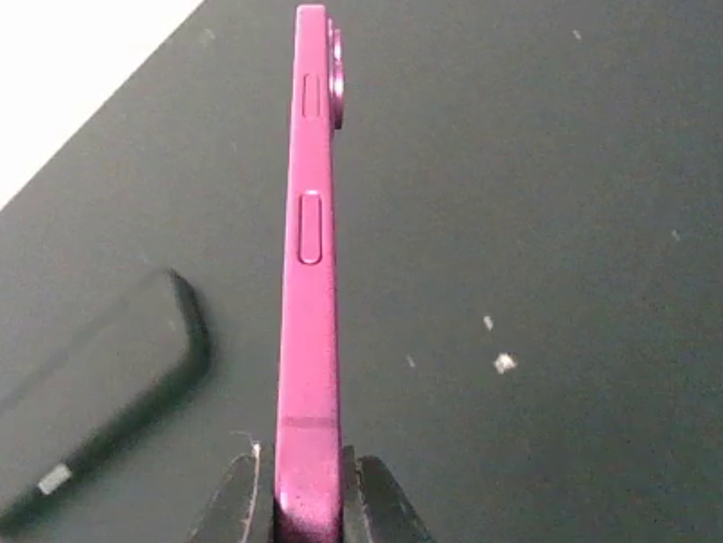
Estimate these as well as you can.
Give me the range from the camera to the magenta phone at 312,263.
10.6 centimeters
Which one is more distant from the lens: the surface at 491,531 or the surface at 454,123?
The surface at 454,123
please estimate depth for the surface at 583,6
31.8 centimeters
Estimate, in the real 3D scene, the distance from the magenta phone at 312,263 to the surface at 213,47.
45.8 centimeters
Say whether the surface at 225,538 is located less than 20 centimeters from the camera that shot this.
Yes
How far away from the viewer does the surface at 477,326 sit?
25.6 centimeters
Check whether the surface at 389,299 lies at a greater depth than the surface at 213,47.
No
